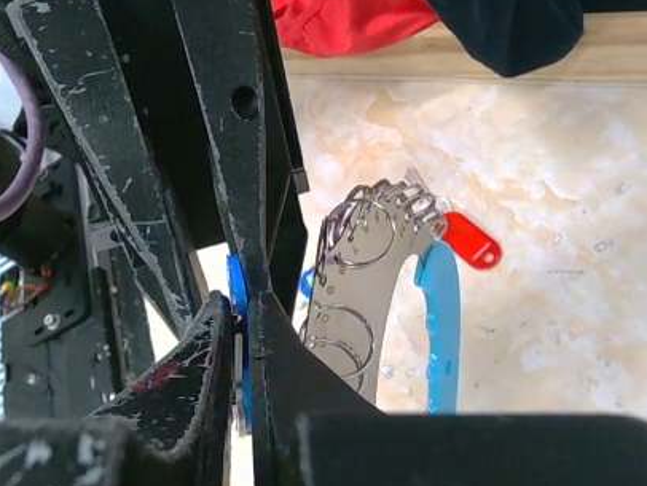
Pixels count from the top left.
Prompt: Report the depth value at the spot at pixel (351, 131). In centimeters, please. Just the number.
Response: 48.9

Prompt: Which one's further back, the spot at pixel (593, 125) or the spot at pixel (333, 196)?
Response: spot at pixel (333, 196)

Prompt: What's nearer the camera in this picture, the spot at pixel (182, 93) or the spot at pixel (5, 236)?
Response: spot at pixel (182, 93)

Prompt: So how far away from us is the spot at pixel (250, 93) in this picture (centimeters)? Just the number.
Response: 16.5

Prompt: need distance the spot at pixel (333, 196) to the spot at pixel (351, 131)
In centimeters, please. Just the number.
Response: 5.8

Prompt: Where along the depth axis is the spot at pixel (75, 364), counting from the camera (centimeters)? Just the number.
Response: 50.4

